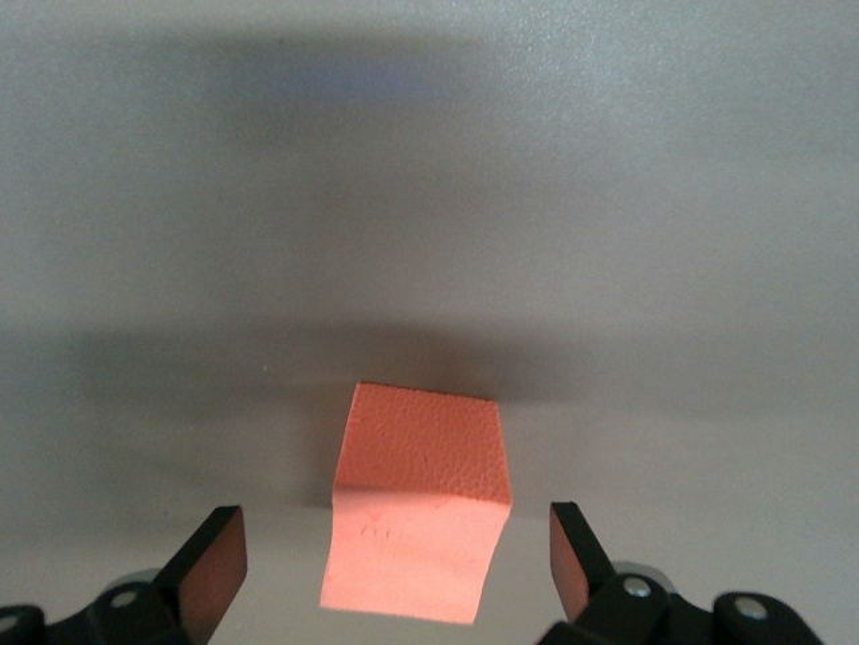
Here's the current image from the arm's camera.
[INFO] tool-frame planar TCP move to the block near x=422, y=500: 0.7 centimetres to the right and 0.3 centimetres up
